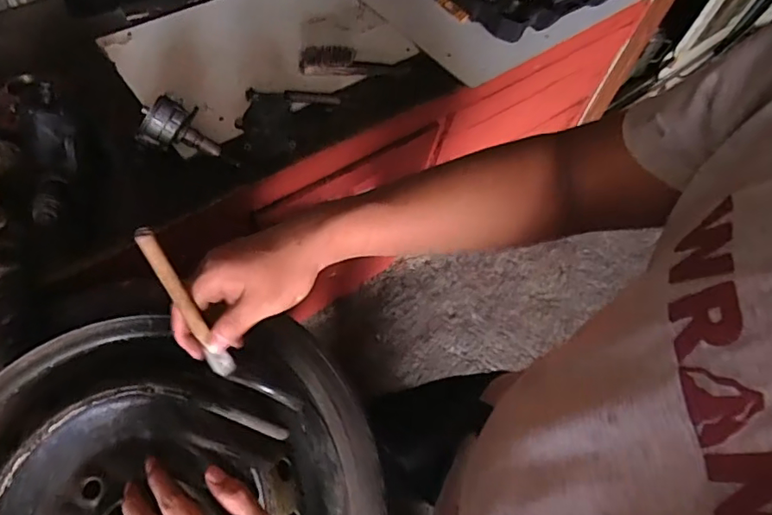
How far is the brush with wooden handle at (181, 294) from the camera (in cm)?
39.4
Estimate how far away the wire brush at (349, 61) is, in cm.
104.1
